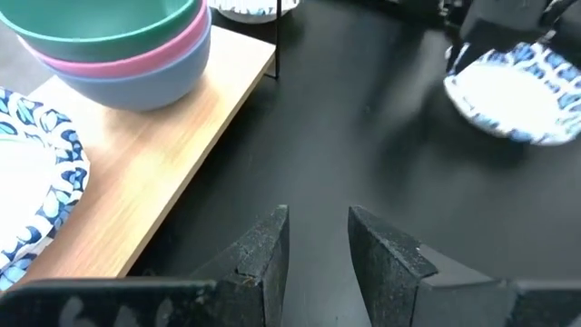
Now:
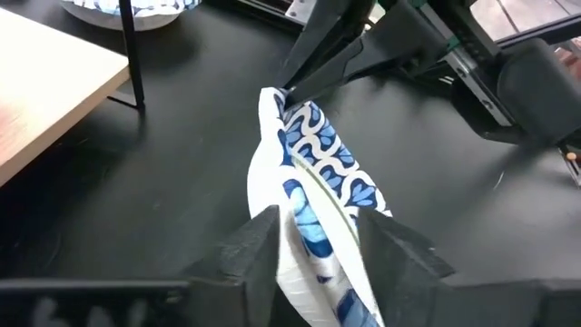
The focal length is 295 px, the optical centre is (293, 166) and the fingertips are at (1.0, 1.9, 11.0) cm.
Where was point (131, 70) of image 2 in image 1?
[275, 53]
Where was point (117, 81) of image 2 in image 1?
[270, 61]
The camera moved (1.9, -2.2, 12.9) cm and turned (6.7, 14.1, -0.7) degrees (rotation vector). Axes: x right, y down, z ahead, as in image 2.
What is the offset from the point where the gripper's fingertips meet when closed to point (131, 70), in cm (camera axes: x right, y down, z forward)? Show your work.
Same point in image 1: (275, 53)
Lens distortion: small
With the camera's turn undone = (275, 53) rotated by (-6.7, -14.1, 0.7) degrees = (203, 86)
Parallax in x = 203 - 131 = 72 px
Pixels from centre = 203 - 293 = -90 px
Depth = (focal length × move right - pixels from centre × move ahead) / parallax = (295 × 1.9 - (-90) × 12.9) / 72 = (560.5 - (-1161)) / 72 = 1721.5 / 72 = 23.9 cm
Right of the camera ≈ -13.3 cm
Down from the camera ≈ -7.9 cm
Offset = (right, down, depth) - fingertips = (-13.3, -7.9, 23.9) - (1.0, 1.9, 11.0) = (-14.3, -9.8, 12.9) cm
Would closing now pinch that exact spot? no
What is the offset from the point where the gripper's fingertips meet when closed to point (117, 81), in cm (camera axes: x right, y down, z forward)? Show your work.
Same point in image 1: (270, 61)
Lens distortion: small
With the camera's turn undone = (270, 61) rotated by (-6.7, -14.1, 0.7) degrees = (197, 94)
Parallax in x = 197 - 117 = 80 px
Pixels from centre = 197 - 293 = -96 px
Depth = (focal length × move right - pixels from centre × move ahead) / parallax = (295 × 1.9 - (-96) × 12.9) / 80 = (560.5 - (-1238.4)) / 80 = 1798.9 / 80 = 22.5 cm
Right of the camera = (x - centre x) × depth / focal length = (117 - 293) × 22.5 / 295 = -13.4 cm
Down from the camera = (y - centre y) × depth / focal length = (81 - 166) × 22.5 / 295 = -6.5 cm
Offset = (right, down, depth) - fingertips = (-13.4, -6.5, 22.5) - (1.0, 1.9, 11.0) = (-14.4, -8.4, 11.5) cm
Would closing now pinch that exact spot? no
